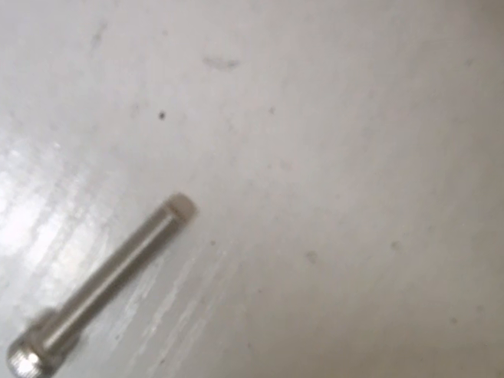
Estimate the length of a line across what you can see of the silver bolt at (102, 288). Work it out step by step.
True span ≈ 3.8 cm
Edge pixels: (16, 376), (190, 201)
Apparent span = √((190 − 16)² + (376 − 201)²) = 247 px
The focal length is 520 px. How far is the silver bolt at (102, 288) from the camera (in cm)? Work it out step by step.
Depth = focal length × true span ÷ apparent span = 520 × 3.8 ÷ 247 = 8.0 cm
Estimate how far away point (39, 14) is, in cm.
7.2
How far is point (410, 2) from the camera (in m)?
0.07
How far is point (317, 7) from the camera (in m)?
0.07
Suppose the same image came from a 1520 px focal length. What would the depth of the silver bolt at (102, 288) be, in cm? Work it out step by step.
Depth = focal length × true span ÷ apparent span = 1520 × 3.8 ÷ 247 = 23.4 cm
